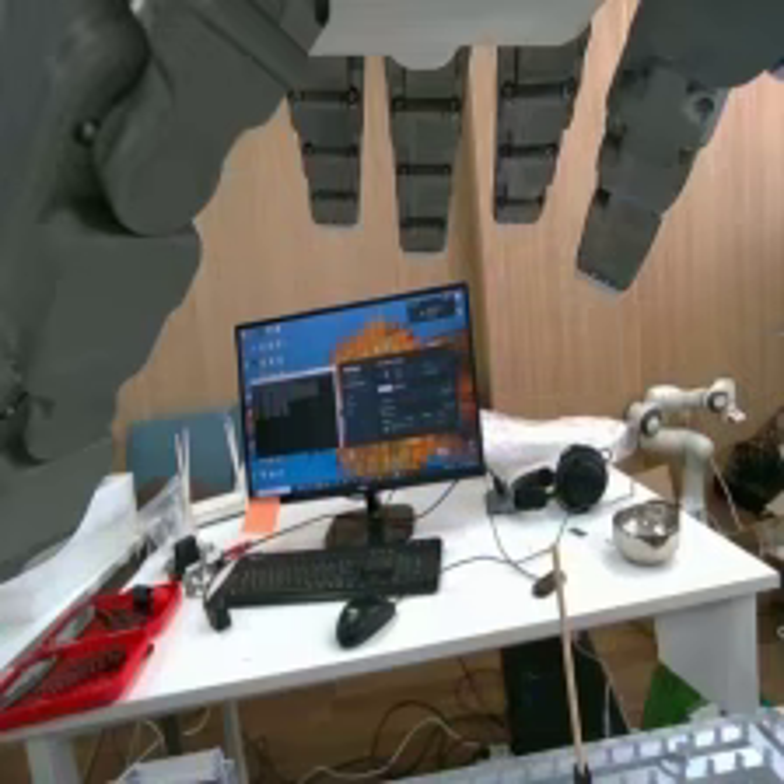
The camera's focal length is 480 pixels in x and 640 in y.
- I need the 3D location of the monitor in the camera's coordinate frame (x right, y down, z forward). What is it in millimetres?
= (-63, 12, 1089)
